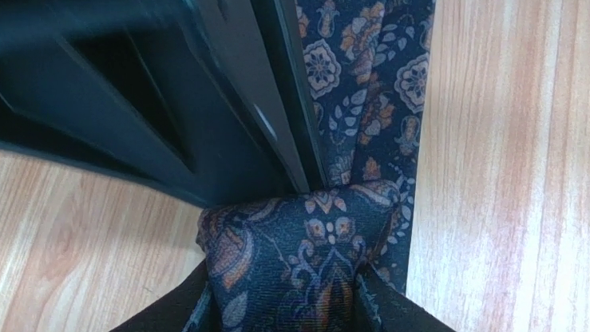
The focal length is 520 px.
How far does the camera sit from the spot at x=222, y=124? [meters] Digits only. 0.104
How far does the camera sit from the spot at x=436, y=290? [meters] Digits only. 0.152
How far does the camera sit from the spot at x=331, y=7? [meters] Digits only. 0.175
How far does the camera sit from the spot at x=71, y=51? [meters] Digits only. 0.083
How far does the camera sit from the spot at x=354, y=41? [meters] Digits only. 0.171
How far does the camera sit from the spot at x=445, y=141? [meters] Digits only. 0.166
